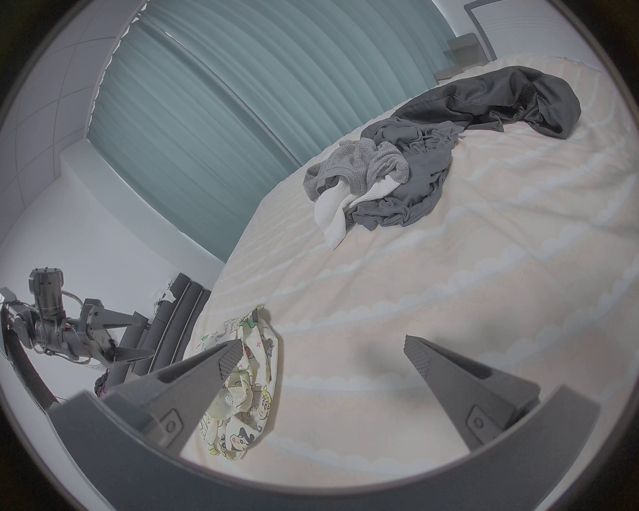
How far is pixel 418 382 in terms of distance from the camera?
112 mm

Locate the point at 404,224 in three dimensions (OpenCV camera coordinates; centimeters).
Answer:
(12.1, -4.5, 22.8)

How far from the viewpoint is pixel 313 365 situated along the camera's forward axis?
188 millimetres

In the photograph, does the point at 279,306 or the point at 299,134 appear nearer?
the point at 279,306

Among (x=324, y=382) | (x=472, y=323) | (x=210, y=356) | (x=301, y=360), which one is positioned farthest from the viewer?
(x=301, y=360)

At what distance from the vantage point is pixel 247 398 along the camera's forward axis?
18.8 centimetres

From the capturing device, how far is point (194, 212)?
164.4cm

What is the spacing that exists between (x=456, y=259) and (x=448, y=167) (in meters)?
0.176

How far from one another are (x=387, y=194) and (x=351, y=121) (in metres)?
1.222

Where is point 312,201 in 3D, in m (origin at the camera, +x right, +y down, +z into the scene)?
(-0.021, -0.169, 0.520)

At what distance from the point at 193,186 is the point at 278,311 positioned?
184.0cm

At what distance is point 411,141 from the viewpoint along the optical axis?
0.767 ft

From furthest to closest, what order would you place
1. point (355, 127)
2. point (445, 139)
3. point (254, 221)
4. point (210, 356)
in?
point (355, 127) → point (254, 221) → point (445, 139) → point (210, 356)

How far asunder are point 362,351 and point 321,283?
126 mm

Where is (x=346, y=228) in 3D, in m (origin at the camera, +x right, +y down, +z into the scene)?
(0.050, -0.051, 0.310)

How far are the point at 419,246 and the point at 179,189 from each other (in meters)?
2.138

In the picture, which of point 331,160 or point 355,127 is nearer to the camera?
point 331,160

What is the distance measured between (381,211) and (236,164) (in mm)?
1533

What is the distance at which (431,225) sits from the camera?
0.195 metres

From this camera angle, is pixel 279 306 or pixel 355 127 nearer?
pixel 279 306

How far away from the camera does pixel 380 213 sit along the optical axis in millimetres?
250

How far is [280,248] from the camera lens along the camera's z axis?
0.457 metres

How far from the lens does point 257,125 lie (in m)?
1.092
